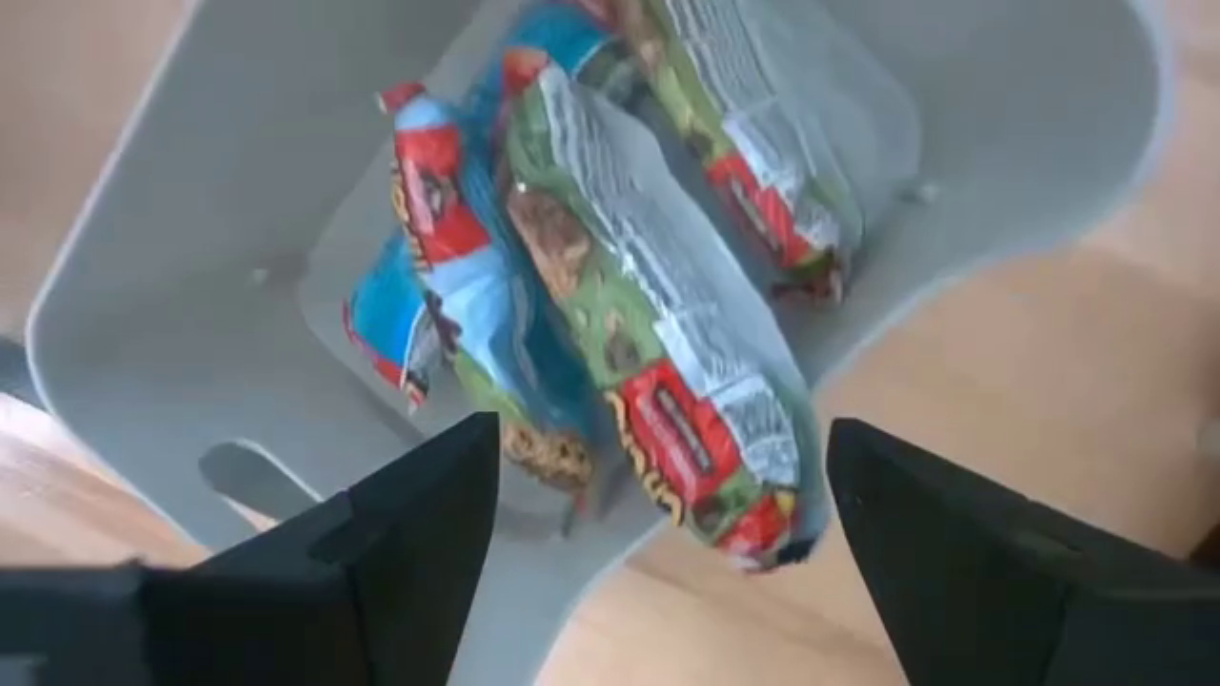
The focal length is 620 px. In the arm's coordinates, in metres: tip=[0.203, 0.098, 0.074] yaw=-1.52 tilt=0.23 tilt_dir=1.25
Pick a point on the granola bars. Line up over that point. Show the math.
Granola bars: pixel (649, 363)
Going straight down, the gripper lands at: (676, 421)
Error right in the image ~ -0.006 m
Error up in the image ~ 0.010 m
Image right, in the arm's axes = (cos(yaw), sin(yaw)) = (cos(-1.52), sin(-1.52)) = (0.051, -0.999)
Image up, in the arm's axes = (-sin(yaw), cos(yaw)) = (0.999, 0.051)
Move = error right * image right + error up * image up = -0.006 * (0.051, -0.999) + 0.010 * (0.999, 0.051) = (0.010, 0.007) m
New position = tip + move = (0.203, 0.098) + (0.010, 0.007) = (0.213, 0.105) m
Distance to move = sqrt(0.010**2 + 0.007**2) = 0.012 m
Lined up before the move (within 0.02 m)? 0.012 < 0.02, so yes
